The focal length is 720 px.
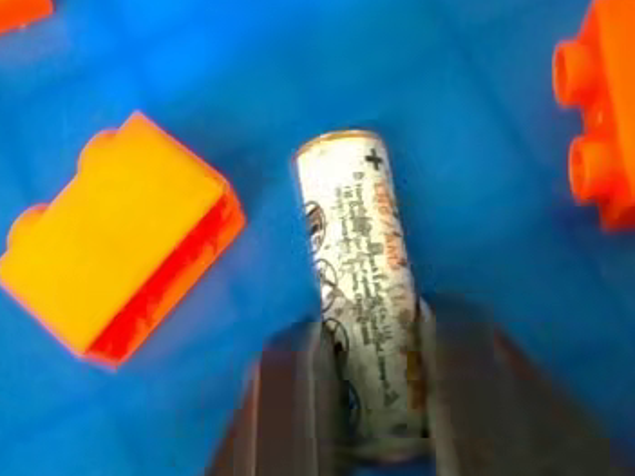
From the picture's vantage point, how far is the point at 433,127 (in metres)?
0.119

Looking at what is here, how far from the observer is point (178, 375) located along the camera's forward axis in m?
0.112

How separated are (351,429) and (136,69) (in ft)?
0.244

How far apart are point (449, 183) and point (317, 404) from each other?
0.166 feet

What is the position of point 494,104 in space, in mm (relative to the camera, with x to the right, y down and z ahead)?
(29, -22, 119)

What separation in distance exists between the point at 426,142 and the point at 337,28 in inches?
1.03

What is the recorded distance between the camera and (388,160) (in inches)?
4.63

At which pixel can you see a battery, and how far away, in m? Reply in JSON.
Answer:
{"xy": [360, 266], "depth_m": 0.103}

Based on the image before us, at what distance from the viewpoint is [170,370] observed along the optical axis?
0.368 ft

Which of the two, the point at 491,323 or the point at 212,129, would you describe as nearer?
the point at 491,323

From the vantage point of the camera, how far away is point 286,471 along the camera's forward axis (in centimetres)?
6.8

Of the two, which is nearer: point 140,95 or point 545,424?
point 545,424

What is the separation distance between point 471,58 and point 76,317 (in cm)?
7.6

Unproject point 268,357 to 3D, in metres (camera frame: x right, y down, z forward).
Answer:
(-0.006, 0.015, 0.090)

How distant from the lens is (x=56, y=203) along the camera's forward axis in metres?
0.103

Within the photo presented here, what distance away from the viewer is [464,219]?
0.114m

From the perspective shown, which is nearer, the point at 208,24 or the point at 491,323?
the point at 491,323

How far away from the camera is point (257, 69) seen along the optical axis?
0.125 meters
